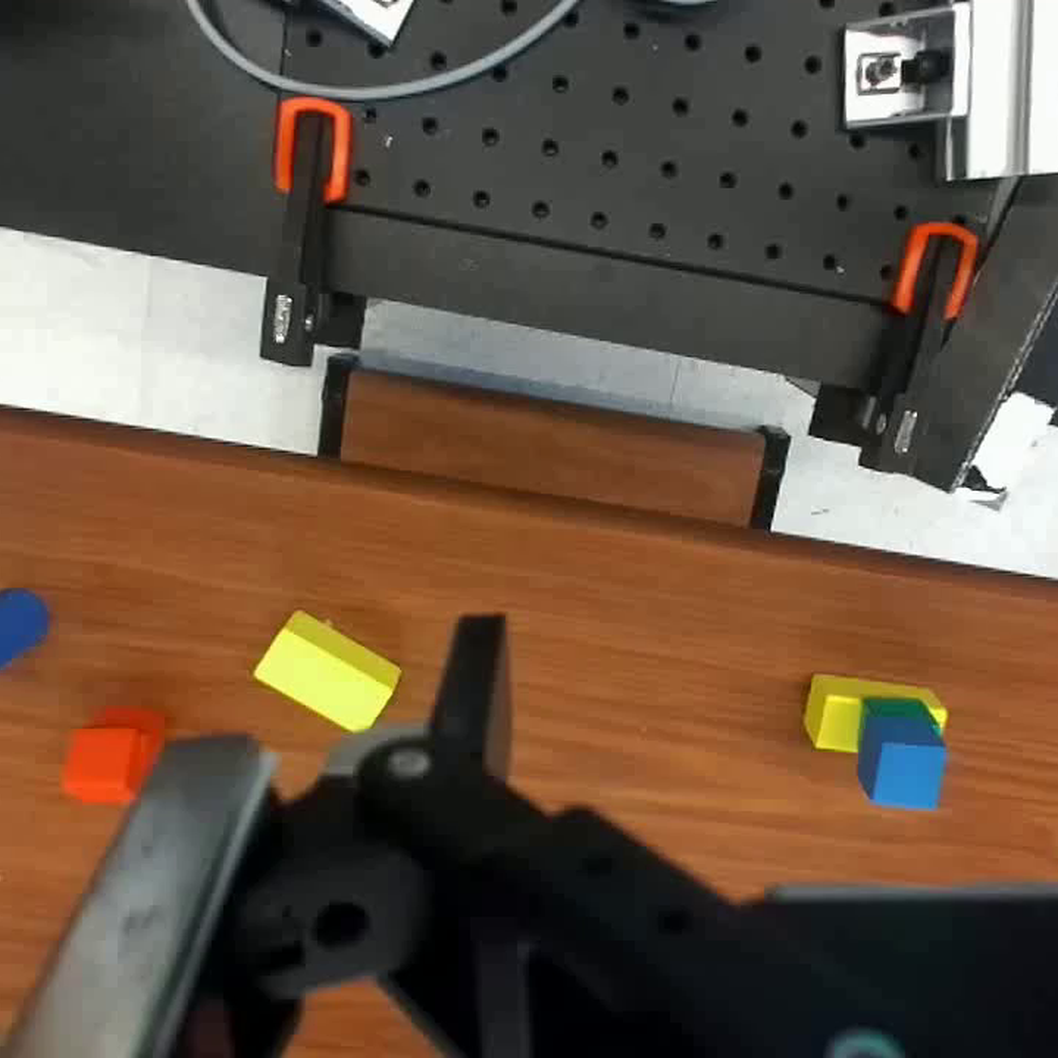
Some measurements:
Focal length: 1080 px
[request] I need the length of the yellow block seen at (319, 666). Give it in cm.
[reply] Around 6 cm, longest side.
